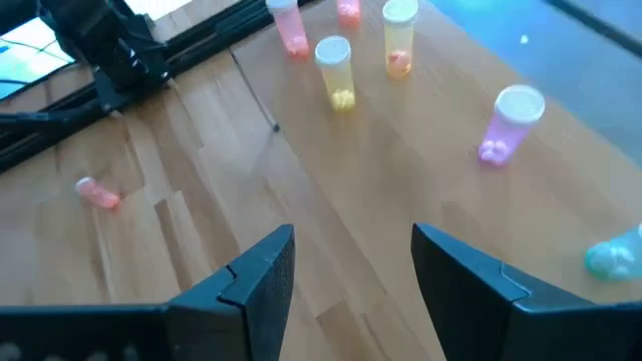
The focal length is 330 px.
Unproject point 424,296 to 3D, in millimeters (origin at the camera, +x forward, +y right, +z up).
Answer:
(96, 28, -34)

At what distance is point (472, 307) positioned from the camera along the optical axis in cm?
7.1

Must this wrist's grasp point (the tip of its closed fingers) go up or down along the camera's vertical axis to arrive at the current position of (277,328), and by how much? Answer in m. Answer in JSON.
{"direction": "down", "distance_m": 0.018}

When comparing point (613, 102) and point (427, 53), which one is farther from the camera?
point (613, 102)

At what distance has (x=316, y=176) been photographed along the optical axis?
26.9 centimetres

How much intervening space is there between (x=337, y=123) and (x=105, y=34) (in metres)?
0.415

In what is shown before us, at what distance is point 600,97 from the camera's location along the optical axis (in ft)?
4.229

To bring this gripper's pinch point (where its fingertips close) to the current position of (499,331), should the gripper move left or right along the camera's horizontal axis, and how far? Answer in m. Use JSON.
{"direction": "right", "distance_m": 0.023}

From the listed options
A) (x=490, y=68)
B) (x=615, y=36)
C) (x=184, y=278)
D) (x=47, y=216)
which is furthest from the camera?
(x=615, y=36)

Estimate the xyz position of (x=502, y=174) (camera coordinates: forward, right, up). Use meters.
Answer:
(0.241, 0.129, 0.005)

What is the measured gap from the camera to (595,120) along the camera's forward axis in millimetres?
1249

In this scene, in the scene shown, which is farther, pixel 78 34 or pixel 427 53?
pixel 78 34

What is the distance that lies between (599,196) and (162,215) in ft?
1.574

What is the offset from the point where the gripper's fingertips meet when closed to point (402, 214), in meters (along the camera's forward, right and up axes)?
(0.133, 0.045, -0.005)

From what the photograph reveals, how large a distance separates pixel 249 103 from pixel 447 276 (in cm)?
48.3

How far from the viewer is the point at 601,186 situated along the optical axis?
0.738 ft

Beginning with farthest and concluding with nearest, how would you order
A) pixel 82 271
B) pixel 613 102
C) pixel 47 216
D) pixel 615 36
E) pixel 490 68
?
pixel 615 36 → pixel 613 102 → pixel 47 216 → pixel 82 271 → pixel 490 68

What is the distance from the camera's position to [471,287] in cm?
7.2

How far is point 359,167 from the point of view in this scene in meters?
0.265

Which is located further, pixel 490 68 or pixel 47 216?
pixel 47 216

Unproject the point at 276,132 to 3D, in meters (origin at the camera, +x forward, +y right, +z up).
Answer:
(0.481, -0.077, 0.072)

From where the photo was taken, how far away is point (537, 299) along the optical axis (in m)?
0.060

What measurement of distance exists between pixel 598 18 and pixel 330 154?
1.845 m

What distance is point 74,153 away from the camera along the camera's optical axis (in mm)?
534

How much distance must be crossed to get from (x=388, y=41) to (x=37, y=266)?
0.545 m

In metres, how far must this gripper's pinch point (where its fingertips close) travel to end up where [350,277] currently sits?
0.280

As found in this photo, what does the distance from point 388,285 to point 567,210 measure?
0.133m
